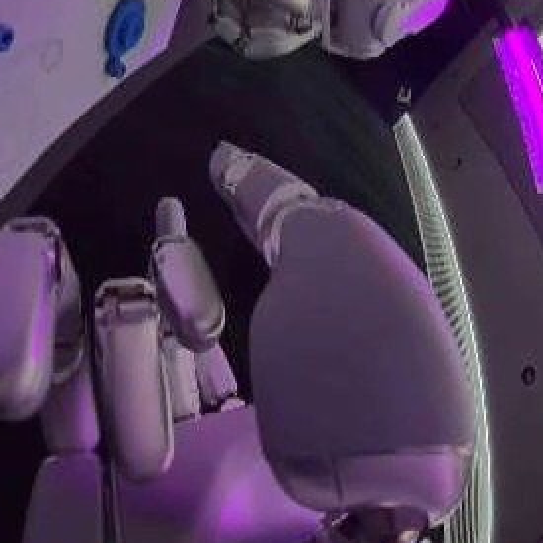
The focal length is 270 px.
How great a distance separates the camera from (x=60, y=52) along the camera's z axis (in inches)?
5.85

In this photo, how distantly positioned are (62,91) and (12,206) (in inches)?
4.32

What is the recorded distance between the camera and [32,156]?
183 millimetres

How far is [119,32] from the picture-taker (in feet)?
0.668

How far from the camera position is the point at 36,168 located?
20.7 centimetres

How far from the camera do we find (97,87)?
0.786 ft

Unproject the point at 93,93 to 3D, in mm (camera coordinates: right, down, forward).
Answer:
(-206, -167, 239)

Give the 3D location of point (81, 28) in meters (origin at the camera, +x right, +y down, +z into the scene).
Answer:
(-0.165, -0.173, 0.158)

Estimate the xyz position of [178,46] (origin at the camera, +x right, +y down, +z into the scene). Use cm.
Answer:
(-17.3, -34.9, 42.0)

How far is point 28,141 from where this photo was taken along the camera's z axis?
16.6 centimetres

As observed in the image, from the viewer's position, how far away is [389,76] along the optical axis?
238.1 cm

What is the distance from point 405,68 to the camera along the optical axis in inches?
91.60

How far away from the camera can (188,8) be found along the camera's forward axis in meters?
0.355
